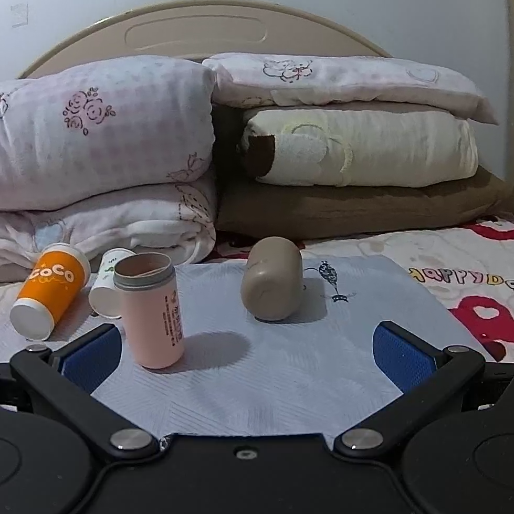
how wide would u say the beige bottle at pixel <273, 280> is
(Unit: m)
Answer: 0.070 m.
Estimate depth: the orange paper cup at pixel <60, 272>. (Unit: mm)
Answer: 476 mm.
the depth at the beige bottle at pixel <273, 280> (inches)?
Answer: 17.5 in.
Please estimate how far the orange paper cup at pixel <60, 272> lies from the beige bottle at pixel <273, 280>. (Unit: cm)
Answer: 27.7 cm.
